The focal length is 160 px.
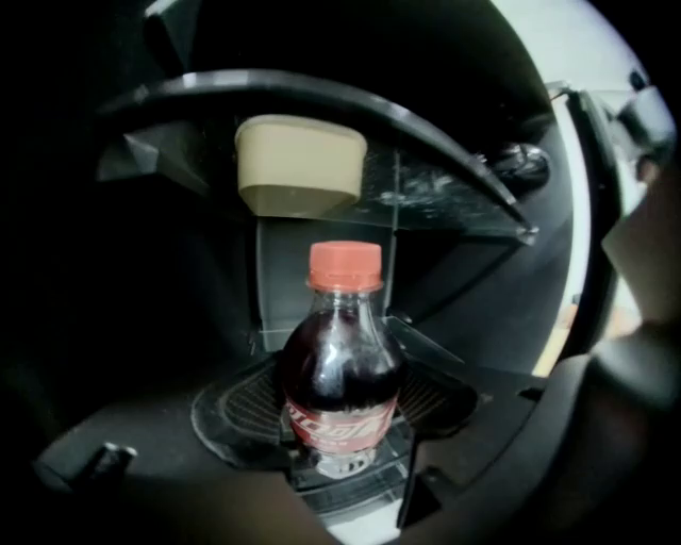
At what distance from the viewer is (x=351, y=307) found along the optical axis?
7.5 cm

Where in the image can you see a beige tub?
(300, 164)

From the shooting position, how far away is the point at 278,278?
1.247 feet

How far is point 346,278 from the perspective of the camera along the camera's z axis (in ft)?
0.219

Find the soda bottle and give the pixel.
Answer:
(342, 362)

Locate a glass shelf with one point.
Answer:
[452,202]
